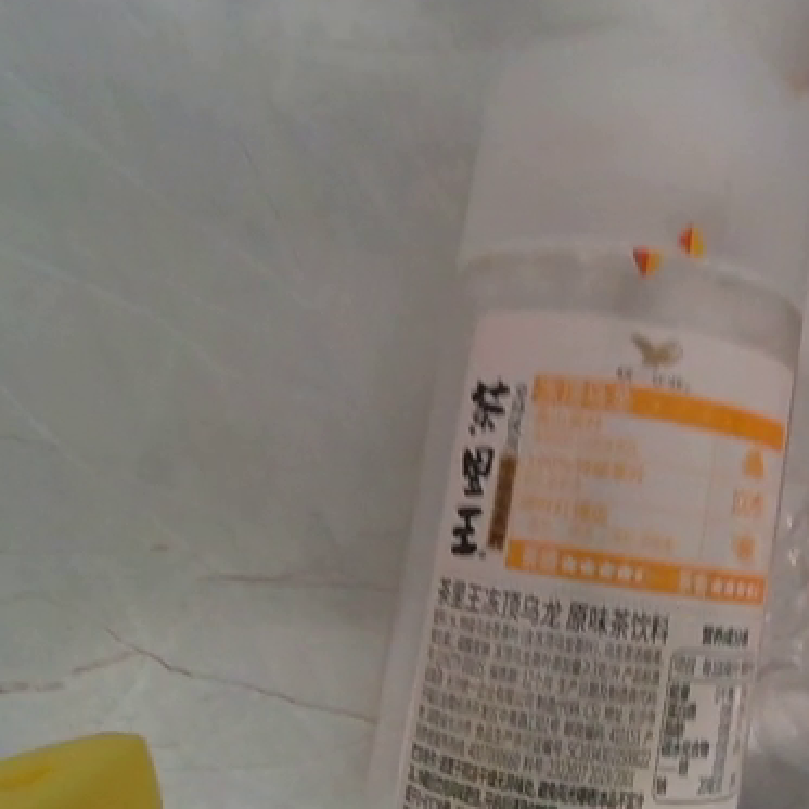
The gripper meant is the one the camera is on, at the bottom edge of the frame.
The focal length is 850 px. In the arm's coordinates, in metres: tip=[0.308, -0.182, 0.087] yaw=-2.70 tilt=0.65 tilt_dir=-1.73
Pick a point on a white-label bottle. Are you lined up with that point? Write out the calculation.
White-label bottle: at (595, 584)
Spot straight below the gripper: (467, 733)
Gap right in the image: about 0.015 m
Gap up in the image: about 0.020 m
Image right, in the arm's axes = (cos(yaw), sin(yaw)) = (cos(-2.70), sin(-2.70)) = (-0.904, -0.427)
Image up, in the arm's axes = (-sin(yaw), cos(yaw)) = (0.427, -0.904)
Move = gap right * image right + gap up * image up = 0.015 * (-0.904, -0.427) + 0.020 * (0.427, -0.904) = (-0.005, -0.024) m
Goal = tip + move = (0.308, -0.182) + (-0.005, -0.024) = (0.303, -0.206) m
Distance to move = sqrt((-0.005)^2 + (-0.024)^2) = 0.025 m
Lined up (within 0.02 m)? 0.025 >= 0.02, so no
